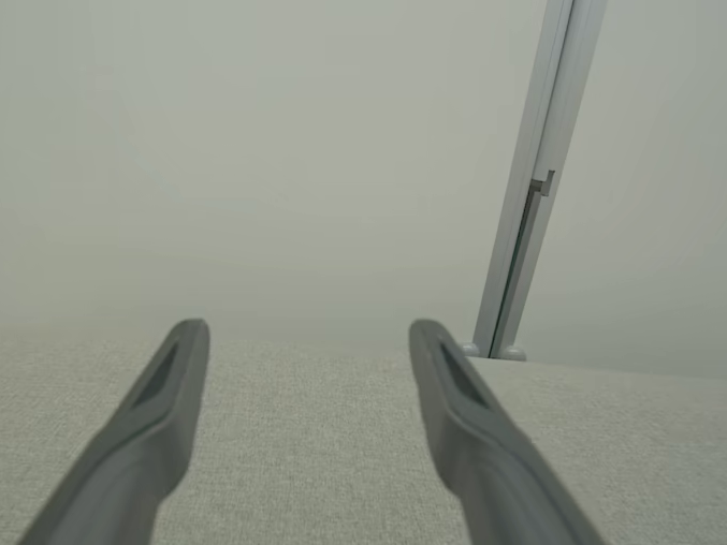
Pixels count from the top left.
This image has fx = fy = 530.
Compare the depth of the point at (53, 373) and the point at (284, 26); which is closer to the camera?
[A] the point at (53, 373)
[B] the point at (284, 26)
A
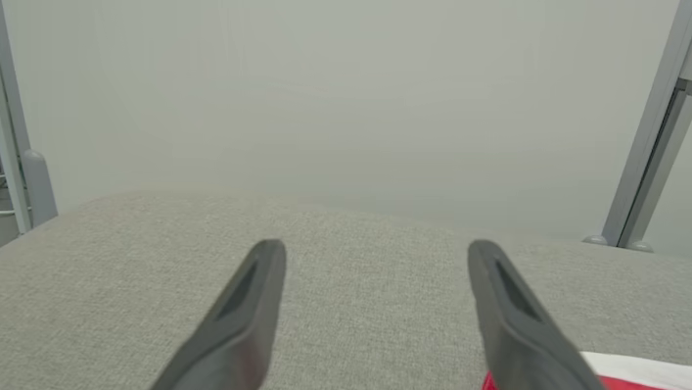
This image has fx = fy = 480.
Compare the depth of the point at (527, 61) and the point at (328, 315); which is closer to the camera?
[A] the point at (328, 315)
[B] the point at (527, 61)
A
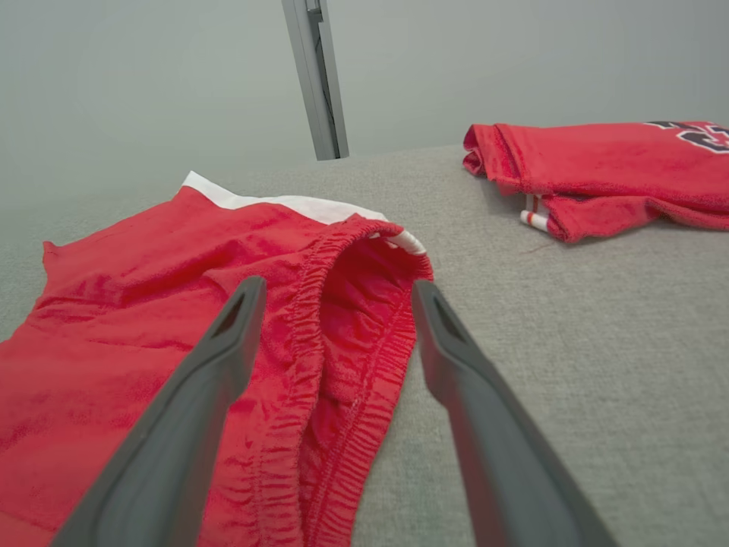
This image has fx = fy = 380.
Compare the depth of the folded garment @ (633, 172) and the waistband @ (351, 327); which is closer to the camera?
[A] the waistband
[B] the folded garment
A
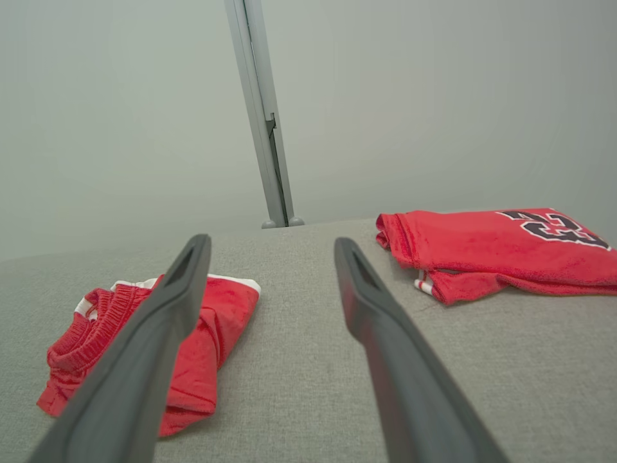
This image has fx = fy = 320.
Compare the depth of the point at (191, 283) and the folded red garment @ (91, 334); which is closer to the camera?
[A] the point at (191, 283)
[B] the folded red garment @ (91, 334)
A
